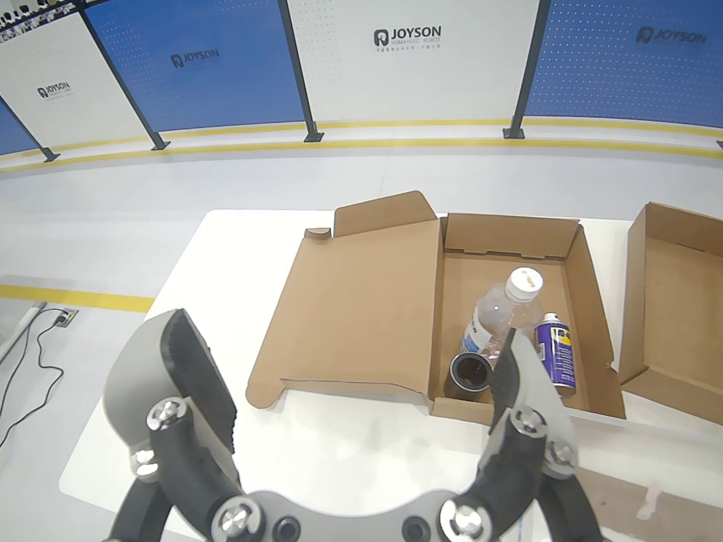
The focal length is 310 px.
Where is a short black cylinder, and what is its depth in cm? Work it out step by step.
Pixel: (468, 378)
Edge pixels: (463, 399), (474, 353)
Size in pixels = sqrt((474 - 463)**2 + (399 - 353)**2) = 47 px
Physical size ~ 5.6 cm
Distance = focal length * physical size / size in pixels = 310 * 5.6 / 47 = 36.9 cm
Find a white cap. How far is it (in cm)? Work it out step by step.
Pixel: (526, 281)
Edge pixels: (515, 300), (532, 269)
Size in pixels = sqrt((532 - 515)**2 + (300 - 269)**2) = 35 px
Physical size ~ 3.5 cm
Distance = focal length * physical size / size in pixels = 310 * 3.5 / 35 = 31.0 cm
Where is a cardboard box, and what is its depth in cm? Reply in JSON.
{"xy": [379, 298], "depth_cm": 47.2}
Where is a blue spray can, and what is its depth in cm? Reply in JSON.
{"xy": [554, 343], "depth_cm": 39.9}
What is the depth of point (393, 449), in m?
0.400
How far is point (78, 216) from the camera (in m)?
2.262
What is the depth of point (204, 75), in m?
2.228
